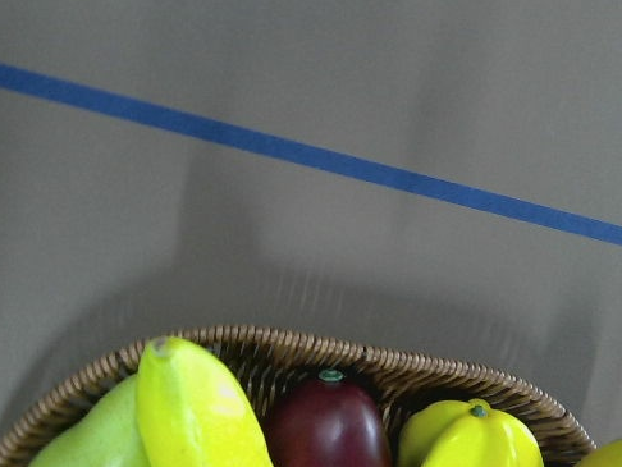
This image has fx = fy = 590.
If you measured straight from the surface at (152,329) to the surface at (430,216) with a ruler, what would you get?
The direct distance between the surface at (152,329) and the surface at (430,216) works out to 0.148 m.

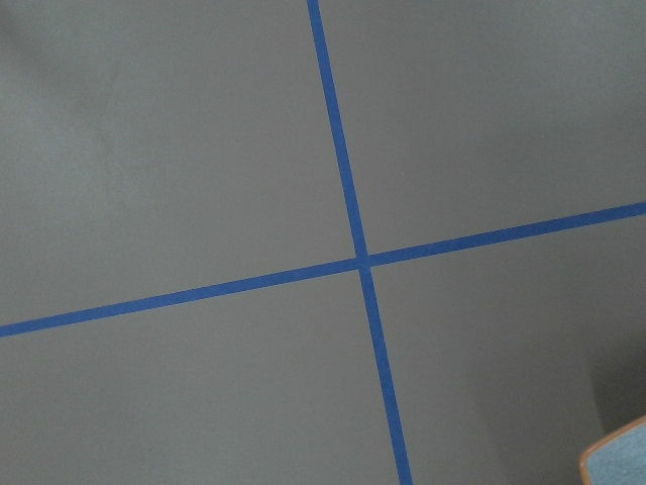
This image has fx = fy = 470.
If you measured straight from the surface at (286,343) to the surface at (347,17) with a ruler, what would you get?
The direct distance between the surface at (286,343) and the surface at (347,17) works out to 0.293 m.

